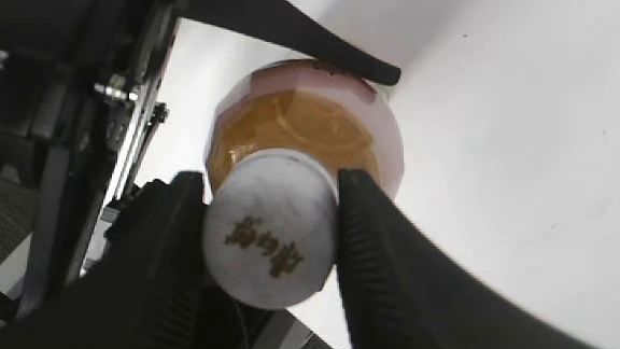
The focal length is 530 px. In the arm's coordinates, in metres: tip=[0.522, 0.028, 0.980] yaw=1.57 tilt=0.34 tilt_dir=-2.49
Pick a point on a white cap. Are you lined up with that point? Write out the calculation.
White cap: at (270, 233)
Spot straight below the gripper: (272, 210)
Offset right in the picture ≈ 0.002 m
Offset up in the picture ≈ -0.001 m
Picture right, in the arm's axes = (cos(yaw), sin(yaw)) = (cos(1.57), sin(1.57)) = (0.001, 1.000)
Picture up, in the arm's axes = (-sin(yaw), cos(yaw)) = (-1.000, 0.001)
Move = offset right × picture right + offset up × picture up = 0.002 × (0.001, 1.000) + (-0.001) × (-1.000, 0.001) = (0.001, 0.002) m
Target = tip + move = (0.522, 0.028) + (0.001, 0.002) = (0.523, 0.030) m
Length of the move = √(0.001² + 0.002²) = 0.002 m
Lined up (within 0.02 m)? 0.002 < 0.02, so yes
